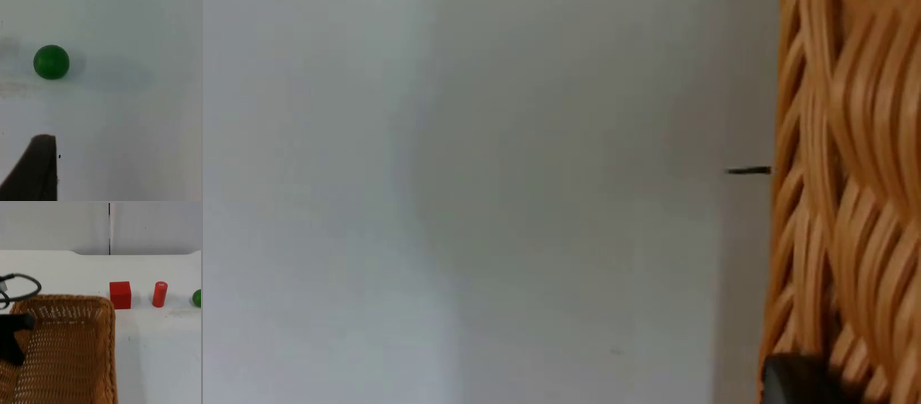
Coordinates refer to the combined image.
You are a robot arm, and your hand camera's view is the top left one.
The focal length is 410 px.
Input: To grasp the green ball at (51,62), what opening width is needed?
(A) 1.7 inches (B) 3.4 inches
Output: A
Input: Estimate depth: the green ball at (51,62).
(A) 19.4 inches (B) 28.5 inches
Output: A
